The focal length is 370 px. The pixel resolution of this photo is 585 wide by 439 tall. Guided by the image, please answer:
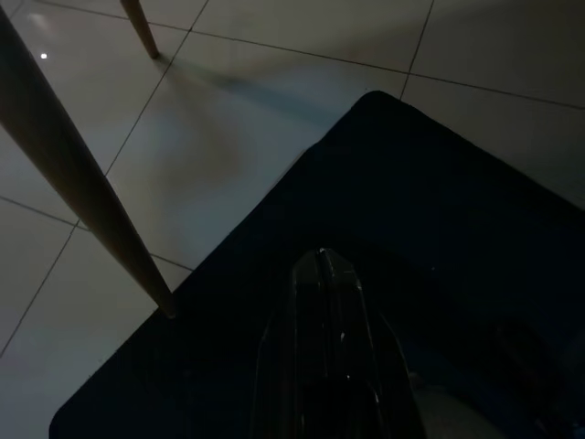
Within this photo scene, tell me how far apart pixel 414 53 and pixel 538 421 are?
79.7 cm

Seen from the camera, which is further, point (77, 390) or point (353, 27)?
point (353, 27)

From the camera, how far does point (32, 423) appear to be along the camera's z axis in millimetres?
704

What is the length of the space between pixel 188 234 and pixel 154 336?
218 millimetres

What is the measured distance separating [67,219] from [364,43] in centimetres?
83.0

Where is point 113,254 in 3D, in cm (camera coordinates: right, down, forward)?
(-23.6, 4.6, 48.1)

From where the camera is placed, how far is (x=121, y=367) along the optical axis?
720mm

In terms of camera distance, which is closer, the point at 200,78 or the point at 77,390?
the point at 77,390

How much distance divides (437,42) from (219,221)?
0.68 m

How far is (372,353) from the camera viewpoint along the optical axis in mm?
71

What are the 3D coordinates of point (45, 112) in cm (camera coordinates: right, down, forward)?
(-20.6, -8.7, 30.4)

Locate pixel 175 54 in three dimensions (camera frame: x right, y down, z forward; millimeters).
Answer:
(-329, -443, 1003)

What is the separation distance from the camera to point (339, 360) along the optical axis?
6.7 cm

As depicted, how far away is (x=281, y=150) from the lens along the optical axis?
867mm

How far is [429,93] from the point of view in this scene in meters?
0.90

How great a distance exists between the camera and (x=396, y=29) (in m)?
0.93

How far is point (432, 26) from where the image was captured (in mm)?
928

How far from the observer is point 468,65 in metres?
0.90

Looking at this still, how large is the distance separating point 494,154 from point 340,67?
0.41m

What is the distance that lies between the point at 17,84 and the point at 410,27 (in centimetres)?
89.8
